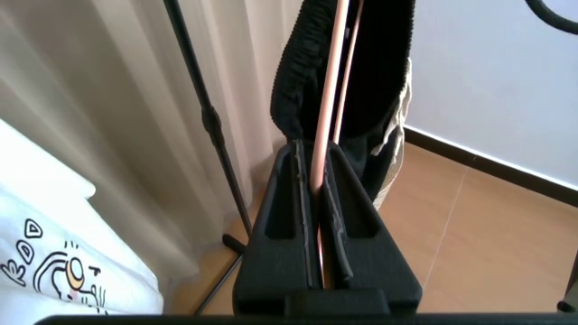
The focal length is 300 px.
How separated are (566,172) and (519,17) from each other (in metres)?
0.692

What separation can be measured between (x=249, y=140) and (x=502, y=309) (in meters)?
1.108

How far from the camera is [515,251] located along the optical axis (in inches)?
46.28

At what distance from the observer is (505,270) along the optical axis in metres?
1.129

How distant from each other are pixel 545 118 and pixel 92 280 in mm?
1513

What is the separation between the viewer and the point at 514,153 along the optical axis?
1269 mm

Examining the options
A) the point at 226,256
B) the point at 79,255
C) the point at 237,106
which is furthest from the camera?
the point at 226,256

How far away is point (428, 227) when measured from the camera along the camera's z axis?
128.1 centimetres

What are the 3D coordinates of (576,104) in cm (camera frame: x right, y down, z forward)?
(101.9, -19.8, 102.4)

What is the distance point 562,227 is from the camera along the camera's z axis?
4.010ft

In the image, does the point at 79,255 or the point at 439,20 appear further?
the point at 439,20

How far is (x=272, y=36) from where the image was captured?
3.130 ft

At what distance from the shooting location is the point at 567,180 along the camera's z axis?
1216 mm

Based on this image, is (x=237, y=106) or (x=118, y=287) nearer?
(x=118, y=287)

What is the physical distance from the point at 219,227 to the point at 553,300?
4.220 ft

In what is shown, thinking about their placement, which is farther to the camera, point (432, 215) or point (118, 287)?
point (432, 215)

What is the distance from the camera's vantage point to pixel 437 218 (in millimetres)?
1303

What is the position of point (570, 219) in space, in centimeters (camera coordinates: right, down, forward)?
(121.0, 25.2, 124.0)

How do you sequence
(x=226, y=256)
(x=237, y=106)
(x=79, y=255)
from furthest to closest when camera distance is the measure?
(x=226, y=256)
(x=237, y=106)
(x=79, y=255)

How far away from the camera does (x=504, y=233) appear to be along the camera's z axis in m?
1.227

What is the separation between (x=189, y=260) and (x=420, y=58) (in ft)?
4.202

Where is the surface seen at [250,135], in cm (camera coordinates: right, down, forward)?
(-13.5, -9.7, 112.3)

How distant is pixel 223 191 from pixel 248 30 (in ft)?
1.998
